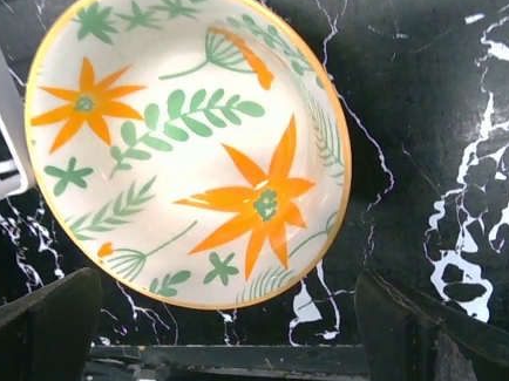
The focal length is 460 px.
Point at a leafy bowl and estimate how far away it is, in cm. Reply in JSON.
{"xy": [185, 122], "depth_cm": 20.1}
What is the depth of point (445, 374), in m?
0.087
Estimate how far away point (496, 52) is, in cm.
16.7
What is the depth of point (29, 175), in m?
0.178
